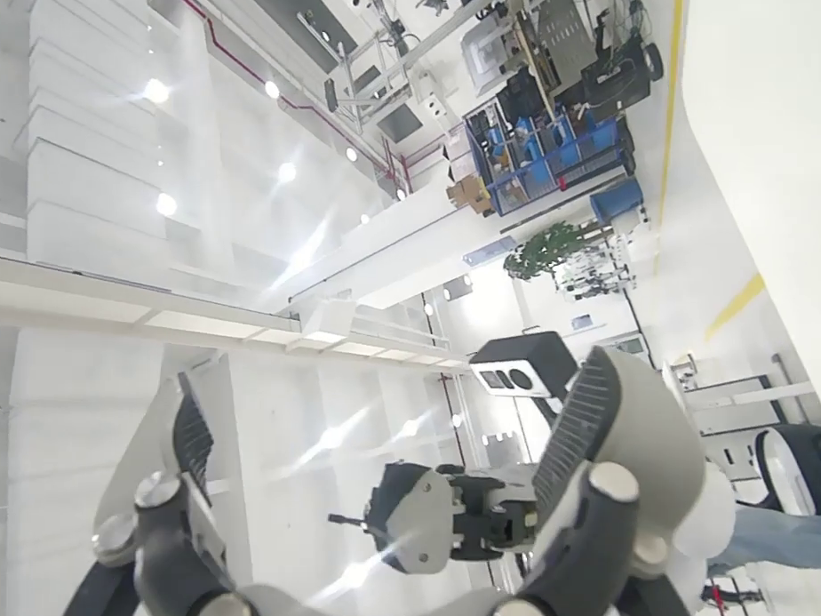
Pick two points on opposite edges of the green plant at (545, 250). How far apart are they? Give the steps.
True size ~ 106.9 cm
Edge pixels: (511, 276), (575, 228)
Size in the image = sqrt((575 - 511)**2 + (276 - 228)**2) = 80 px
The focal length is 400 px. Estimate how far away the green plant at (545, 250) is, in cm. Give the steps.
Depth = focal length * true size / size in the image = 400 * 106.9 / 80 = 534.5 cm
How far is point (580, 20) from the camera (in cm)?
320.8
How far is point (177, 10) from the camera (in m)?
4.910
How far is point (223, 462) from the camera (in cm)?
486.2
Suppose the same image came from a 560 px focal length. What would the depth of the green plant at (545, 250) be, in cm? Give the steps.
Depth = focal length * true size / size in the image = 560 * 106.9 / 80 = 748.3 cm
